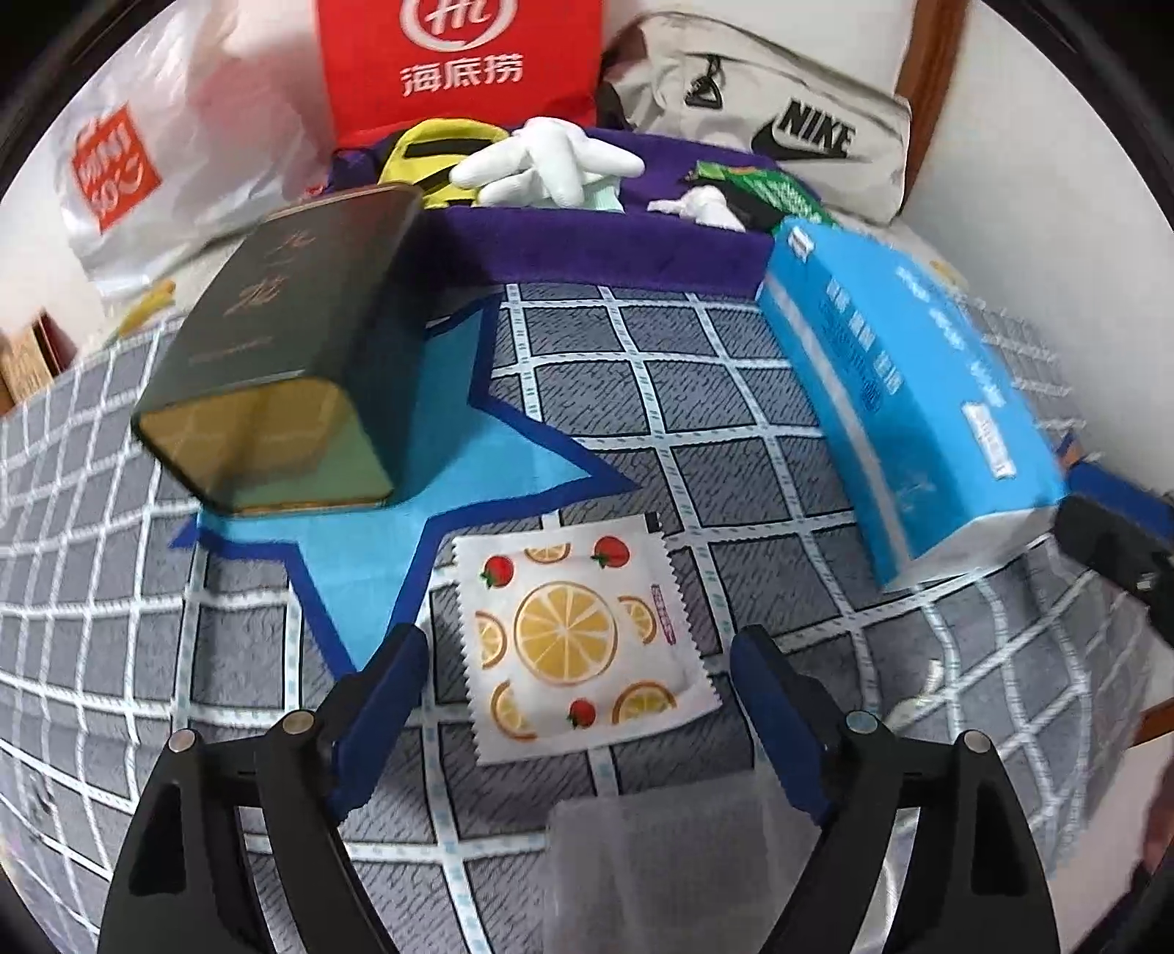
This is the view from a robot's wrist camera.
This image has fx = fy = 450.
Range to the blue tissue pack @ x=952, y=478? Give it in cm. Reply in plain English.
Answer:
From the viewpoint of this photo, the blue tissue pack @ x=952, y=478 is 9.5 cm away.
The small white packet @ x=580, y=654 is how far from the camera? Give it in cm. Reply in plain English.
Answer:
The distance between the lens and the small white packet @ x=580, y=654 is 11.4 cm.
Verify: width of the small white packet @ x=580, y=654 > 3 cm? Yes or no?
Answer:
yes
